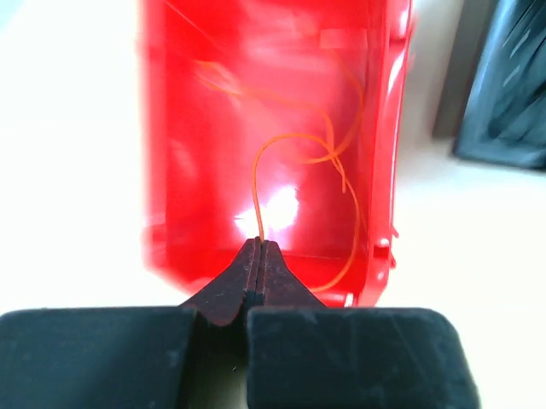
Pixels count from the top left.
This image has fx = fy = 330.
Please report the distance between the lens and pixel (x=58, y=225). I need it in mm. 275 millimeters
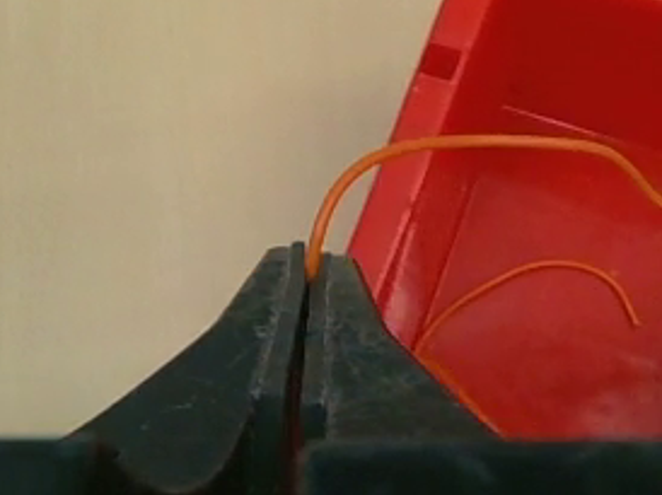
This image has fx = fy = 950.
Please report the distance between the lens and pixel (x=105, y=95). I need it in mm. 282 millimeters
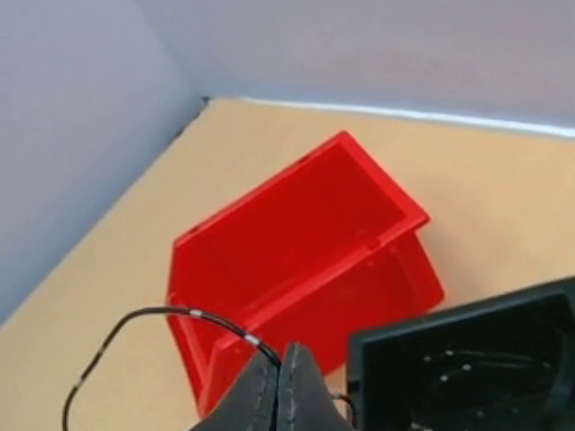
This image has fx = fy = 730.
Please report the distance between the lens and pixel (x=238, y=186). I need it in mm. 651 millimeters
